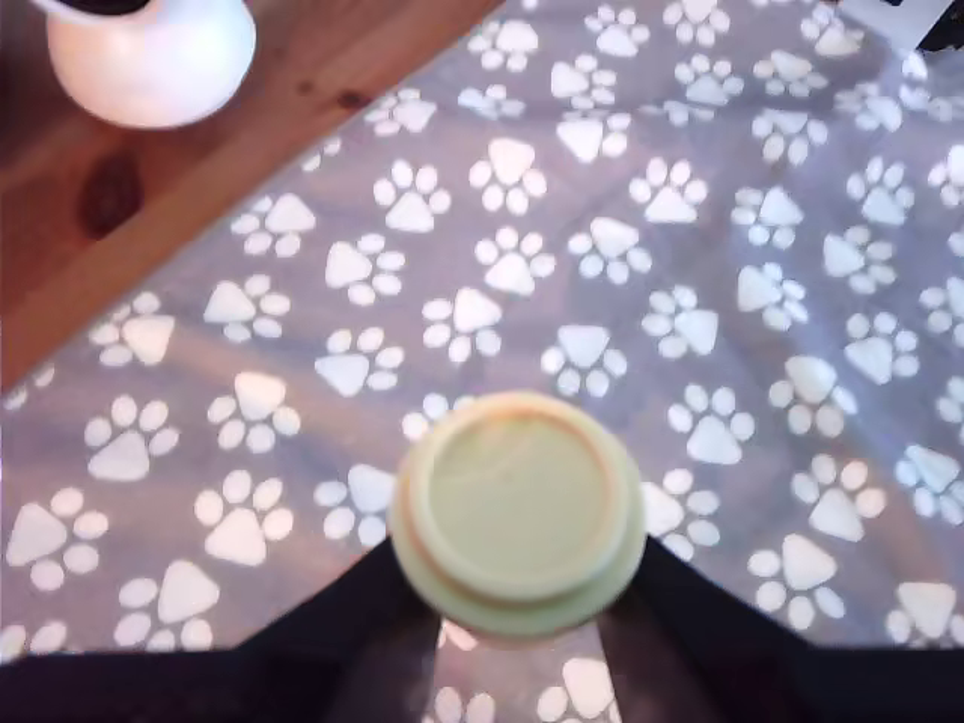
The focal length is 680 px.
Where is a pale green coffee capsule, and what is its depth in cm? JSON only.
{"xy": [517, 511], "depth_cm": 8.4}
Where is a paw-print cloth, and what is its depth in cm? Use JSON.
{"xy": [710, 228], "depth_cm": 29.8}
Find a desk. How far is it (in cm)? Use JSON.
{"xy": [91, 228], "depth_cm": 27.6}
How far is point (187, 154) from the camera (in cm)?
29.4
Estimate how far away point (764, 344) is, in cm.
28.0
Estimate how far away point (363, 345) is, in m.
0.264
